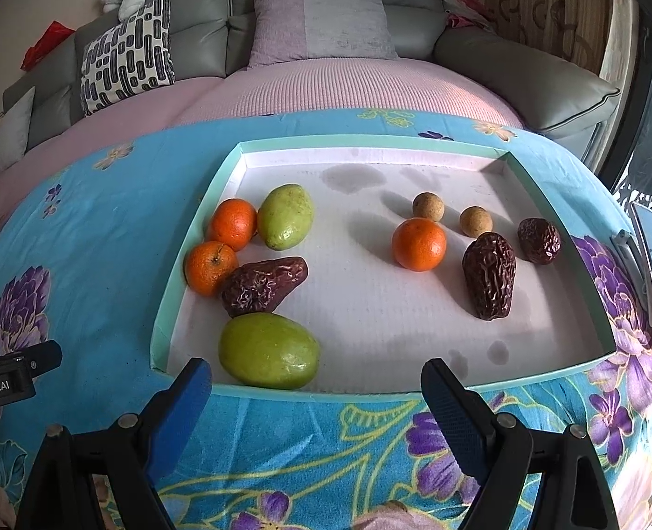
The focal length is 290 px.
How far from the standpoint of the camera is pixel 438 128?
341 millimetres

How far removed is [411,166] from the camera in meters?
0.273

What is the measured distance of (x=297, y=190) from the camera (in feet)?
0.634

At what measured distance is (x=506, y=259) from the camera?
0.515 feet

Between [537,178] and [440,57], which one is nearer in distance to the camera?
[537,178]

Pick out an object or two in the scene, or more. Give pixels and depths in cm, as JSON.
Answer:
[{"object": "shallow tray", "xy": [409, 149], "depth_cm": 26.6}]

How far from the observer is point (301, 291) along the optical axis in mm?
183

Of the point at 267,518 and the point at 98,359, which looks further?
the point at 98,359

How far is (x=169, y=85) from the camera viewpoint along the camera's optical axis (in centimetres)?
67.7

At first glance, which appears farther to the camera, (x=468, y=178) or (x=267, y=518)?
(x=468, y=178)

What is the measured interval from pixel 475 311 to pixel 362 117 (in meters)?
0.304

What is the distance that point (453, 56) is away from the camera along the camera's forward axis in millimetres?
642

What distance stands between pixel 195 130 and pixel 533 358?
18.88 inches

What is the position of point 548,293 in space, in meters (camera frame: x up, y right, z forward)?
(-0.019, 0.175, 0.174)

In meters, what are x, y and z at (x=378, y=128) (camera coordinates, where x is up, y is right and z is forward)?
(0.176, 0.069, 0.334)

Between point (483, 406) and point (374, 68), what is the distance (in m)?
0.652

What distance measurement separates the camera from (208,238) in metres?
0.194

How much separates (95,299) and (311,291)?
0.614ft
